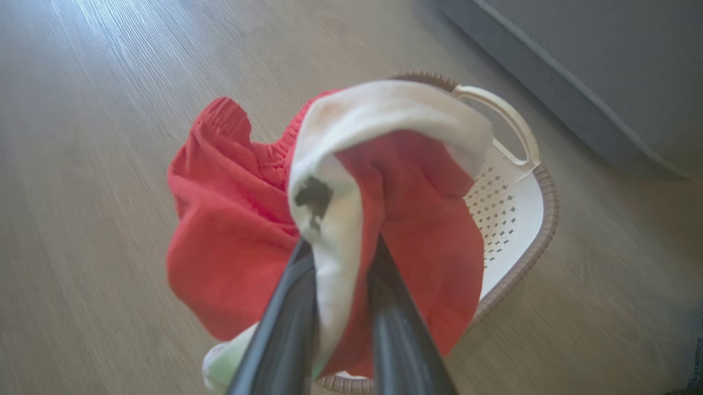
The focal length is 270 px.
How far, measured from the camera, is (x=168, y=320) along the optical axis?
372 millimetres

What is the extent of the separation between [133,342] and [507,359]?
0.513 m

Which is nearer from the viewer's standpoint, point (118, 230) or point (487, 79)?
point (118, 230)

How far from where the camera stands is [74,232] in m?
0.415

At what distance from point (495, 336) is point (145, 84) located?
706mm

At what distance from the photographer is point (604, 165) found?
421mm

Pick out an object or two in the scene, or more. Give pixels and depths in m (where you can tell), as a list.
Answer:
- white band [338,249]
- cream basket [549,208]: 0.251 m

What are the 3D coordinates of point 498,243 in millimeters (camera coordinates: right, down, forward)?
(172, 63, 310)

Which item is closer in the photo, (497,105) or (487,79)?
(497,105)

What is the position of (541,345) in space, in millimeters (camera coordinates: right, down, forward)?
(256, 209, 347)

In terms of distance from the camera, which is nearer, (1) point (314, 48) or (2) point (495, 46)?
(2) point (495, 46)

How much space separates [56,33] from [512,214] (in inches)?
36.41

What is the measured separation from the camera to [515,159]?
27.5cm

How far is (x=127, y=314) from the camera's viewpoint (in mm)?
377

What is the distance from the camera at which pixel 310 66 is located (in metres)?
0.488

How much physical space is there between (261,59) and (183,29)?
187mm

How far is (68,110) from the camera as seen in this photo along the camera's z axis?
479 mm

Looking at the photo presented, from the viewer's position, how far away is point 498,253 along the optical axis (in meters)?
0.293
